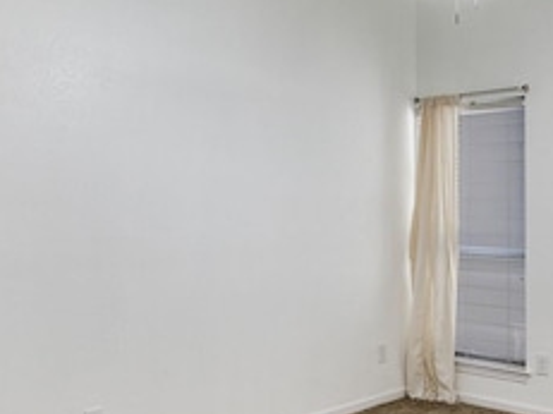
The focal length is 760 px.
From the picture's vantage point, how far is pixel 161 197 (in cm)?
373

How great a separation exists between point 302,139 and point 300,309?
0.95 meters

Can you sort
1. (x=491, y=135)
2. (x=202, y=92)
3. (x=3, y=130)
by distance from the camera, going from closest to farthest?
(x=3, y=130) < (x=202, y=92) < (x=491, y=135)

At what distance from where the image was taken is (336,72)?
14.7ft

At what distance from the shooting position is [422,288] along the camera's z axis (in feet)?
15.5

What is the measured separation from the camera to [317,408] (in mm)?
4340

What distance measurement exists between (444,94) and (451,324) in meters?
1.46

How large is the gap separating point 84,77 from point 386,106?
197cm

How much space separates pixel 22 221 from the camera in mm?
3296

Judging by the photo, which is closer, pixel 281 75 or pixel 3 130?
pixel 3 130

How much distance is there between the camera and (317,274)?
14.3 feet

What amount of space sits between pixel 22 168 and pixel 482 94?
2.59m

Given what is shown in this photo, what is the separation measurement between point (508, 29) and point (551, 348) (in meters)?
1.89

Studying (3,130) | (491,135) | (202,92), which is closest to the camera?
(3,130)

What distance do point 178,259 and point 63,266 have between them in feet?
1.84

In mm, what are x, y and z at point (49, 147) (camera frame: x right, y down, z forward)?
(-914, -248, 3373)

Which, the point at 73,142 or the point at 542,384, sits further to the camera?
the point at 542,384

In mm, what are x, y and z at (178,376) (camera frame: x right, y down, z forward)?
(-447, 818, 3773)

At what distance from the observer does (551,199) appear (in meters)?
4.13

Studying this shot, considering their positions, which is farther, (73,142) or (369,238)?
(369,238)

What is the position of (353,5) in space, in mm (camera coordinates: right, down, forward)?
(477, -1213, 4558)

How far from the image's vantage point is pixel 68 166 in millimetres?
3425

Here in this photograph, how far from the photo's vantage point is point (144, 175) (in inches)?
144
